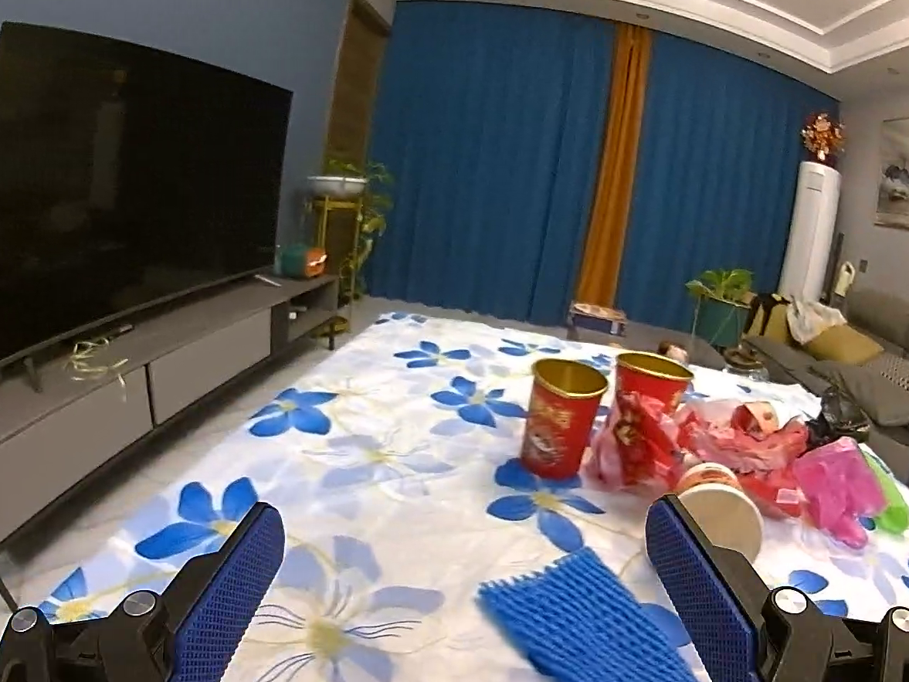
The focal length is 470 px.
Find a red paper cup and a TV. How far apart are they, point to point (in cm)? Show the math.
Red paper cup: pixel (550, 456), depth ~ 36.7 cm
TV: pixel (130, 170), depth ~ 103.7 cm
Offset in the image plane ~ 126.9 cm
Depth offset = 103.7 - 36.7 = 67.0 cm
Straight-line distance = sqrt(offset in the image plane**2 + depth offset**2) = sqrt(126.9**2 + 67.0**2) = 143.5 cm
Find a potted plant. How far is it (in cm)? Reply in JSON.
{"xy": [717, 292], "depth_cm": 146.4}
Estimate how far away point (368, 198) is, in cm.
235.3
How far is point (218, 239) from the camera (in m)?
1.568
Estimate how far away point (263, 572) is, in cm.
9.3
